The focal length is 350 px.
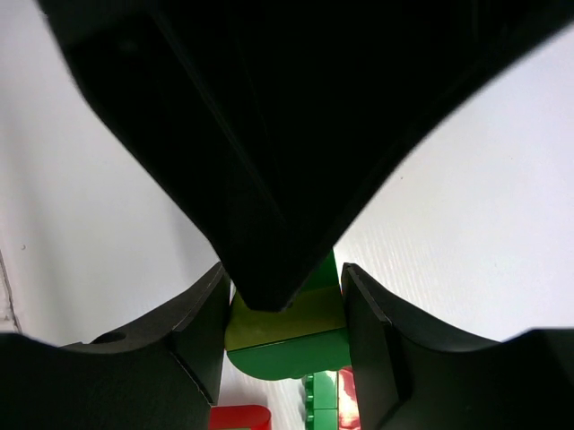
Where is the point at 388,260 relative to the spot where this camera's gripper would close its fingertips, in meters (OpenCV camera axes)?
(0.088, 0.015, 0.166)

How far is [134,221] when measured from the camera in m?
0.305

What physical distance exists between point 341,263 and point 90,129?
250 millimetres

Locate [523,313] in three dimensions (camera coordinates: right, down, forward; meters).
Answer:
(0.210, 0.087, 0.319)

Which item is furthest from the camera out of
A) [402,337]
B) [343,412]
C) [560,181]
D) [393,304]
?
[560,181]

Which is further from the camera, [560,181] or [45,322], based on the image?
[560,181]

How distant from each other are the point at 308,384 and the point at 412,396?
245 mm

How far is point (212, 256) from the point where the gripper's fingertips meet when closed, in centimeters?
17.2

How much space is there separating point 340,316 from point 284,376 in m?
0.037

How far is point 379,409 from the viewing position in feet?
0.274

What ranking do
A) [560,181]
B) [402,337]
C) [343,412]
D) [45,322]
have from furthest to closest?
[560,181], [45,322], [343,412], [402,337]

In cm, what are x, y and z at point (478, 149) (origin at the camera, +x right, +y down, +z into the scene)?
(17.1, -6.5, 32.5)

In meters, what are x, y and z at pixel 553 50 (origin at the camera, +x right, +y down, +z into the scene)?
(0.249, -0.161, 0.334)

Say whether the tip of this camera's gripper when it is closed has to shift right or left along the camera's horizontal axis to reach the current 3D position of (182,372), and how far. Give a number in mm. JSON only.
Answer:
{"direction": "left", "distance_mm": 21}

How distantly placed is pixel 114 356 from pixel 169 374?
0.076ft

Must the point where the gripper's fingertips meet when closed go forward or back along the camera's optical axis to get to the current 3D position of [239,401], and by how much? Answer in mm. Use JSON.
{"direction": "forward", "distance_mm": 152}

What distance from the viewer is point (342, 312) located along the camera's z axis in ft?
0.409

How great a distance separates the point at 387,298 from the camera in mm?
100

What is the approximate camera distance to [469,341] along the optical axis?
66mm

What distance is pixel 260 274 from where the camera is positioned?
0.092 metres

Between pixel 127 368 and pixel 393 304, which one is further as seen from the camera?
pixel 393 304

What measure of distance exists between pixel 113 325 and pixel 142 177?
5.09 inches

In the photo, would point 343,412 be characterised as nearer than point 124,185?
Yes

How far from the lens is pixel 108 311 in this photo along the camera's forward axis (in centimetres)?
29.9

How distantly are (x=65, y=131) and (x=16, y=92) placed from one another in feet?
0.180

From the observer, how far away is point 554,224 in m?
0.324

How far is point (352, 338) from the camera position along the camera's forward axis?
119 mm
